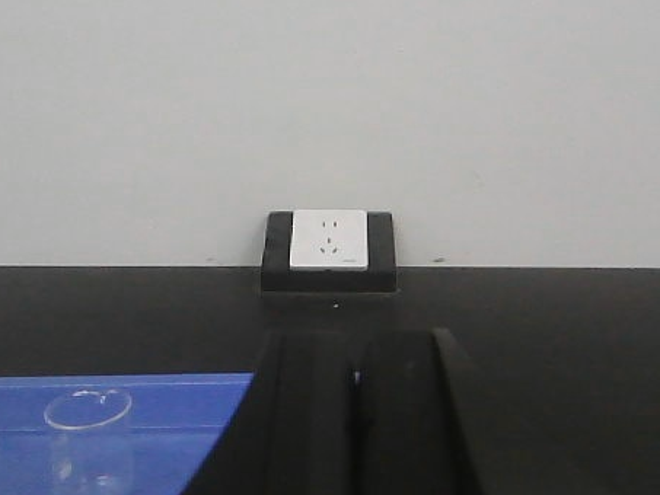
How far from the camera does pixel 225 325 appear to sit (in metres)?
0.72

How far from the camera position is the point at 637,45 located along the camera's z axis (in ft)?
2.65

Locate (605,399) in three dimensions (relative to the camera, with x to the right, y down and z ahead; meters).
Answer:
(0.214, 0.118, 0.570)

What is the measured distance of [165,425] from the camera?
1.761 feet

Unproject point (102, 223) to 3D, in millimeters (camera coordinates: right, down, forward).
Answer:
(-274, -30, 893)

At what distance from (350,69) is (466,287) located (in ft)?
0.93

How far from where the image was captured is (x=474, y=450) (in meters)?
0.08

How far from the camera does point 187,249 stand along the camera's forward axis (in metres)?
0.90

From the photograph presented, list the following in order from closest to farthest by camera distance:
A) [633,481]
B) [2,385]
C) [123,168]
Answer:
1. [633,481]
2. [2,385]
3. [123,168]

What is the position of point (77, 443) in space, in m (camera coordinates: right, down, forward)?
(-0.141, 0.109, 0.426)

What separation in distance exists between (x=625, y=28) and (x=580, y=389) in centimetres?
44.3

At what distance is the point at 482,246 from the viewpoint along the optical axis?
881 millimetres

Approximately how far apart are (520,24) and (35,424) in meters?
0.63

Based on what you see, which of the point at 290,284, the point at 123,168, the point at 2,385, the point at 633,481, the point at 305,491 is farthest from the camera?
the point at 123,168

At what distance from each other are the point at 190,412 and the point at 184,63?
1.481 feet

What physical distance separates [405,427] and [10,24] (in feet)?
2.87

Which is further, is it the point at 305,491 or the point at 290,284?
the point at 290,284

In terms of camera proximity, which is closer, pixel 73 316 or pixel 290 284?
pixel 73 316

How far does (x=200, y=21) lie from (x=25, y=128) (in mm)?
244

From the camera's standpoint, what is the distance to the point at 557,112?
0.83m

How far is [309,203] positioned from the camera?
875 mm

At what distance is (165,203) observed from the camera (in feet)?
2.89
